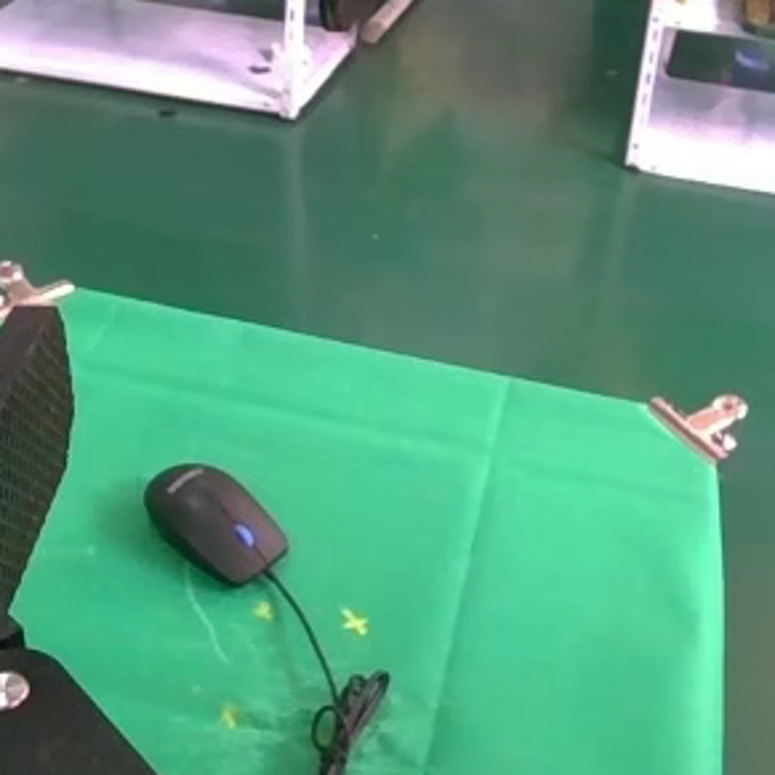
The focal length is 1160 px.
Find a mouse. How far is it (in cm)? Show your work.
Position in the image: (209, 515)
Edge pixels: (181, 553), (243, 491)
Apparent size = sqrt((243 - 181)**2 + (553 - 491)**2) = 88 px
Actual size ~ 5.4 cm
Depth = focal length * actual size / apparent size = 1160 * 5.4 / 88 = 71.2 cm
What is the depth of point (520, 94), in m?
3.062
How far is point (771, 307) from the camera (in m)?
2.283
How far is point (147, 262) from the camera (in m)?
2.303
